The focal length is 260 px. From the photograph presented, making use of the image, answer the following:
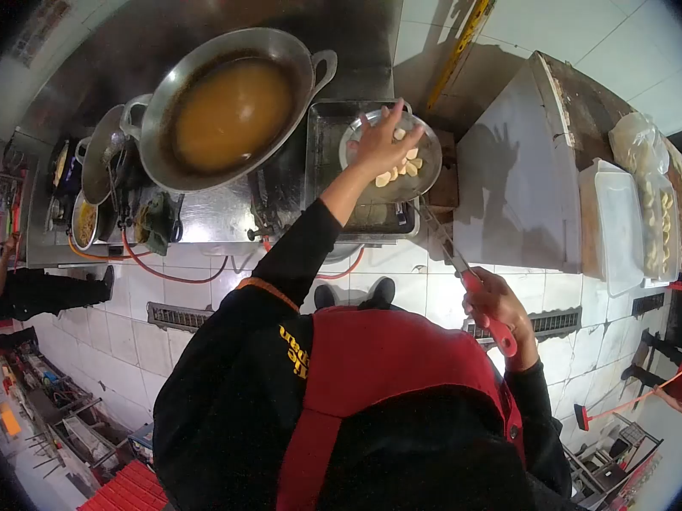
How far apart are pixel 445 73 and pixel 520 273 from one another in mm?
1176

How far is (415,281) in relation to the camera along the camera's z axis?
4.408ft

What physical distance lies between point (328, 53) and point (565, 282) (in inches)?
71.55

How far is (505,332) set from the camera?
12.36 inches

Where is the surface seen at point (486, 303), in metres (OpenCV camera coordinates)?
(0.212, 0.070, 0.338)

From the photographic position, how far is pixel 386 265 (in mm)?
1306

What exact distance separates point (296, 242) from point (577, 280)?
194.1 cm

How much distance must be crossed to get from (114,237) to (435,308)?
156.0cm

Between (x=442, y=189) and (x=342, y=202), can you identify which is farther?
(x=442, y=189)

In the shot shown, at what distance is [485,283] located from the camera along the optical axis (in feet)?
1.190

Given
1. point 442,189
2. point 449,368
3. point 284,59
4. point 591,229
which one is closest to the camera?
point 449,368

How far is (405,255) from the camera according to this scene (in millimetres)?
1305

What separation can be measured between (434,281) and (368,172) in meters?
1.126

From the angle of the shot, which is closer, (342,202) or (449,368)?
(449,368)

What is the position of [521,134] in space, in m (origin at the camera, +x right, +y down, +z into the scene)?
(0.492, -0.338, 0.542)

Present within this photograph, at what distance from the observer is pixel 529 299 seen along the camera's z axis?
4.277 ft

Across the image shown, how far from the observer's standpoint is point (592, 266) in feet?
1.067

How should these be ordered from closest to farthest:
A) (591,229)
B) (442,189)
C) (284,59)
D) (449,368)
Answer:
(449,368) < (591,229) < (284,59) < (442,189)

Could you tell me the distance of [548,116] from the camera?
405 millimetres

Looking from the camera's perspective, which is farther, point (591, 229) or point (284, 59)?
point (284, 59)

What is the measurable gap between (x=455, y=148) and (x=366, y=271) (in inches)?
29.75

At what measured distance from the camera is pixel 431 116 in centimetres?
110.5

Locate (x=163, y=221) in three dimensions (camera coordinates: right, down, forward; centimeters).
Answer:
(-56.7, -10.7, 69.3)
